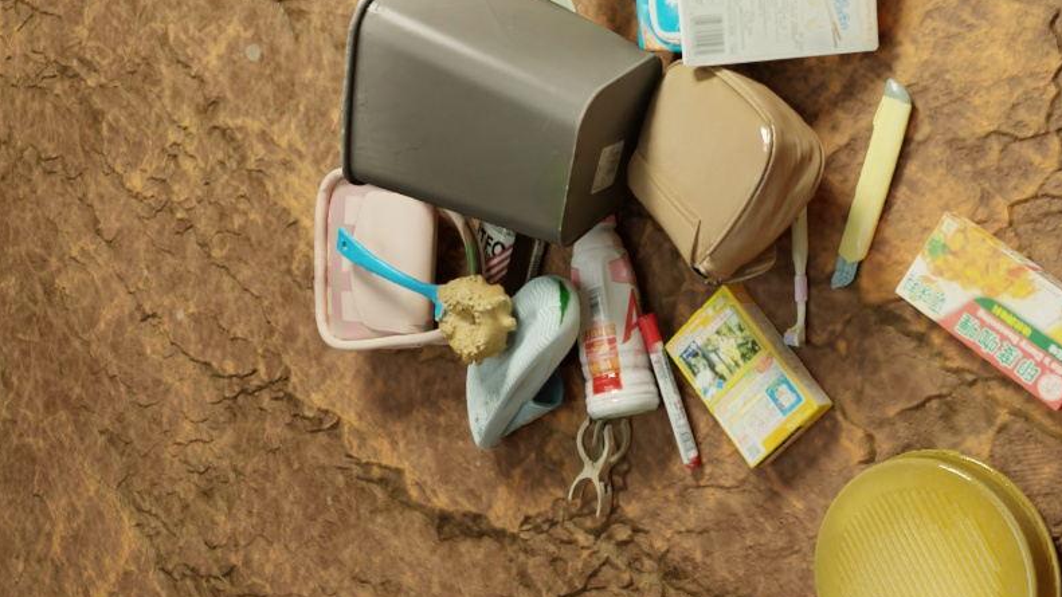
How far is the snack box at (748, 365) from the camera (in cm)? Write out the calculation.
Edges: (696, 311), (794, 438)
Physical span across the view ≈ 13.9 cm
Span in the image = √((794 - 696)² + (438 - 311)²) = 160 px
Focal length ≈ 1230 px
Depth = focal length · physical span / span in the image = 1230 · 13.9 / 160 = 106.9 cm
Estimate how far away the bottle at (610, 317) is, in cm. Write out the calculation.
Edges: (589, 231), (625, 418)
Physical span across the view ≈ 17.7 cm
Span in the image = √((625 - 589)² + (418 - 231)²) = 190 px
Depth = focal length · physical span / span in the image = 1230 · 17.7 / 190 = 114.6 cm
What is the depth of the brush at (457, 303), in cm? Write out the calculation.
Edges: (342, 227), (492, 357)
Physical span across the view ≈ 19.1 cm
Span in the image = √((492 - 342)² + (357 - 227)²) = 198 px
Depth = focal length · physical span / span in the image = 1230 · 19.1 / 198 = 118.7 cm
